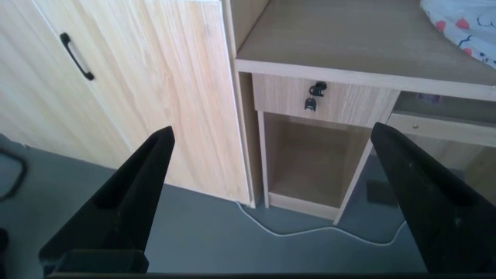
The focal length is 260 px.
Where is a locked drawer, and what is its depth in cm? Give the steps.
Location: (352, 105)
Opposite edges: (254, 92), (391, 109)
Size in the image = sqrt((391 - 254)^2 + (109 - 92)^2) = 138 px
Physical size ≈ 28.8 cm
Depth = focal length * physical size / size in the image = 260 * 28.8 / 138 = 54.3 cm
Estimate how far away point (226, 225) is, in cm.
98.7
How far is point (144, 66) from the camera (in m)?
0.580
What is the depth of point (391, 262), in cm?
89.3
